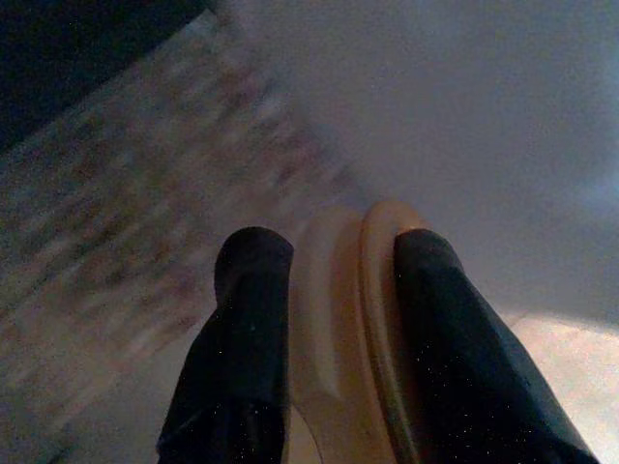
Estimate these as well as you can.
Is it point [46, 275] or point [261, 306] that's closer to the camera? Looks like point [261, 306].
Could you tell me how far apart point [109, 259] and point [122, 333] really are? Approximately 125mm.
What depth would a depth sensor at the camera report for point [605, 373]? It's about 707mm away.
